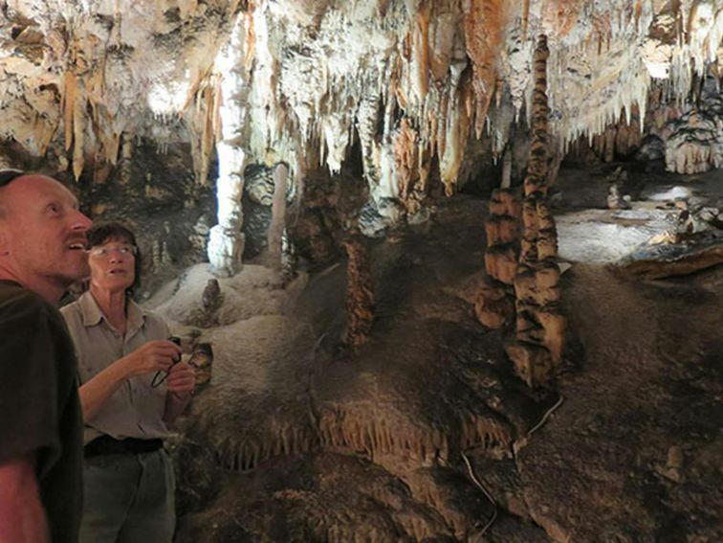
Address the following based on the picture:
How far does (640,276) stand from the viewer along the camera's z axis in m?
7.13

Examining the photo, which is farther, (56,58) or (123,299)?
(56,58)

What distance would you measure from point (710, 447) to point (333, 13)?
8026 mm

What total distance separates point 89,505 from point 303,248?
970 centimetres

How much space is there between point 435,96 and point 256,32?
3495 millimetres

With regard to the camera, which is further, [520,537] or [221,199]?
[221,199]

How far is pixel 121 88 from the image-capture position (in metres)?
9.25

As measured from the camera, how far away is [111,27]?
789 centimetres

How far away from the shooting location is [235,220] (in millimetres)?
10617

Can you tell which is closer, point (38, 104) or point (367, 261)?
point (367, 261)

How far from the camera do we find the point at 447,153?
10477mm

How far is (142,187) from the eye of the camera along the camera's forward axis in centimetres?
1249

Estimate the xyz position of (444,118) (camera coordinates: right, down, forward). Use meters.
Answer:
(1.61, -2.97, 10.02)

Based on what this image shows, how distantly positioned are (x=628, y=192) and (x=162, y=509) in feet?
43.3

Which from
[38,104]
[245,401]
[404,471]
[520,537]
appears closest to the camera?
[520,537]

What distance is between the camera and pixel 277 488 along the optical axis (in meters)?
5.11

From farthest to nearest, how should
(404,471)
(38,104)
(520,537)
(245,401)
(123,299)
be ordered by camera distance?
(38,104), (245,401), (404,471), (520,537), (123,299)

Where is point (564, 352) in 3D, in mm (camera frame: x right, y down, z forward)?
(2259, 904, 5742)

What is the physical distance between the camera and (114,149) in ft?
36.4

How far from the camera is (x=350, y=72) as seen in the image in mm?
9953

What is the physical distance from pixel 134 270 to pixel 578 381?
15.5 feet

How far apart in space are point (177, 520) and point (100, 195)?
929 centimetres

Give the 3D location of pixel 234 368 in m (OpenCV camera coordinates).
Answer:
(-1.73, 1.32, 7.05)
